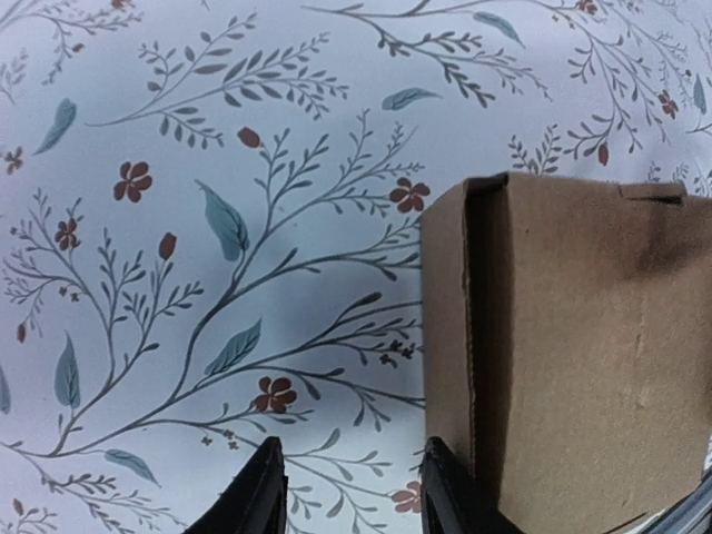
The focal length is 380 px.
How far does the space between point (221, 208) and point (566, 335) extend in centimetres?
11.5

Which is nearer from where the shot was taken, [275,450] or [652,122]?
[275,450]

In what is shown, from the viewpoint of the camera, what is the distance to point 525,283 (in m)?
0.08

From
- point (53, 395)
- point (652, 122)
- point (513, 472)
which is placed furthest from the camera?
point (652, 122)

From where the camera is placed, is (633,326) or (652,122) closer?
(633,326)

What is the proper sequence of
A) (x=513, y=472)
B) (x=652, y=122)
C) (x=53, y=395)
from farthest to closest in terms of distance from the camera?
(x=652, y=122) > (x=53, y=395) > (x=513, y=472)

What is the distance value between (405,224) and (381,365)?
5.2cm

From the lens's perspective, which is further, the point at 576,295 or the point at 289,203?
the point at 289,203

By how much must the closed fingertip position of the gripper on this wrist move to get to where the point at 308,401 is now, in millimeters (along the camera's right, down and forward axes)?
(-16, -2, 39)

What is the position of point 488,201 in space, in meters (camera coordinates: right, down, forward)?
(0.031, -0.014, 0.083)

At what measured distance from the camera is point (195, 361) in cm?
12.7

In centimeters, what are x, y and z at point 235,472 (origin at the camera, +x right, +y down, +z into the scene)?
(-4.6, 8.2, 12.8)

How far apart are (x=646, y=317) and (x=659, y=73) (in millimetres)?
182

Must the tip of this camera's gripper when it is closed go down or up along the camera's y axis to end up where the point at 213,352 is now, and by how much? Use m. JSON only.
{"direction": "up", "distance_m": 0.020}

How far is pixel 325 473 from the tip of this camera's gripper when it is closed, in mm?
50

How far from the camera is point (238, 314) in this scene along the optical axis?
0.424ft

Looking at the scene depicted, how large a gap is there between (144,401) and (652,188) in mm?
184

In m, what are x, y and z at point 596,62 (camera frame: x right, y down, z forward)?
(0.126, -0.102, 0.150)

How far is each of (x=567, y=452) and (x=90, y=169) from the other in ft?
0.60

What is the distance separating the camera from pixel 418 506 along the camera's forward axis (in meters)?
0.14

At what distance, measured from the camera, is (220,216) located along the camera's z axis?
0.422ft

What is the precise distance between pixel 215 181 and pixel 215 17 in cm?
7.3

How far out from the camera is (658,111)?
0.510 feet

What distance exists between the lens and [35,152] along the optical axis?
0.12 metres

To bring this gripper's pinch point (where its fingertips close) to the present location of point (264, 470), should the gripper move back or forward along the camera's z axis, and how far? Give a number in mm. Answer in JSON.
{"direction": "back", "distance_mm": 18}

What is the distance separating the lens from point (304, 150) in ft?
0.43

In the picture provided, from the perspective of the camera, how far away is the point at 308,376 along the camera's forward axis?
0.13 meters
